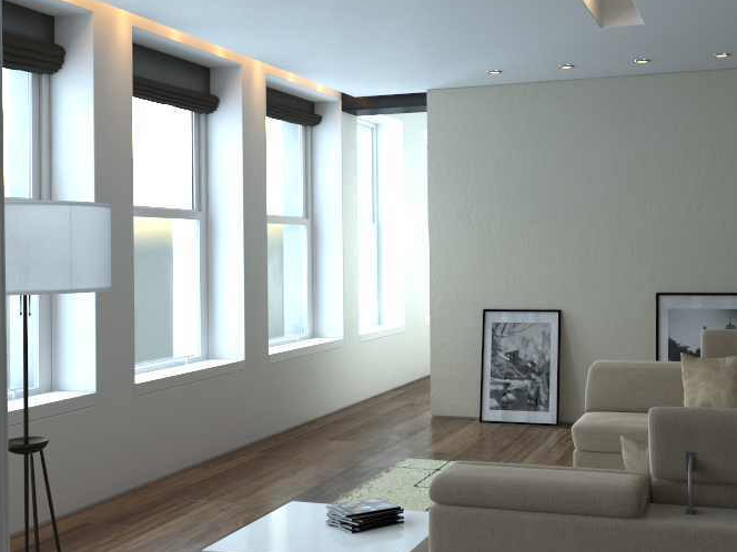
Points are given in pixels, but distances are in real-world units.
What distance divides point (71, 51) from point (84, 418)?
224cm

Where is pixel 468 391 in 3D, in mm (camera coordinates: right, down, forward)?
(907, 1043, 8877)

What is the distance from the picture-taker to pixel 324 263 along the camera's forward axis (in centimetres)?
968

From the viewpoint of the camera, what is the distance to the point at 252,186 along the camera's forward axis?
7.91 meters

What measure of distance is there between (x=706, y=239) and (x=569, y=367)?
1.59m

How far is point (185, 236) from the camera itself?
7.63m

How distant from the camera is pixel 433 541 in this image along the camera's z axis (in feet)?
11.8

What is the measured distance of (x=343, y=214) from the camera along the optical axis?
9.62 metres

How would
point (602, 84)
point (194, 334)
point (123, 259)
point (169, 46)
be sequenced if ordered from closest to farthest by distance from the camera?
1. point (123, 259)
2. point (169, 46)
3. point (194, 334)
4. point (602, 84)

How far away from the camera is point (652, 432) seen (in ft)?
11.3

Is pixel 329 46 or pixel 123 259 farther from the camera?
pixel 329 46

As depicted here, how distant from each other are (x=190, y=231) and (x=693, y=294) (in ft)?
13.6

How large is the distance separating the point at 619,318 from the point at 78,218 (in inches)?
217

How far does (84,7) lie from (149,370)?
103 inches

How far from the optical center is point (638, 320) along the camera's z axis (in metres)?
8.30

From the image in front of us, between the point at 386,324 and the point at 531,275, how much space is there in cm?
304

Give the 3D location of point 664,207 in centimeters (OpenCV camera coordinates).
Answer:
(250, -58, 819)

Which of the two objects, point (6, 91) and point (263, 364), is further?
point (263, 364)

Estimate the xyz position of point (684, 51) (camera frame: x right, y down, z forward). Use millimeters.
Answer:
(2382, -1695, 7270)

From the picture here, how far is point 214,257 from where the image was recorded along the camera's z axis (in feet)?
25.9

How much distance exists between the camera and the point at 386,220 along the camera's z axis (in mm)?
11324

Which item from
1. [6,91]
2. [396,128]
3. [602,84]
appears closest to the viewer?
[6,91]

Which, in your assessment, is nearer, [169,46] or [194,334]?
[169,46]
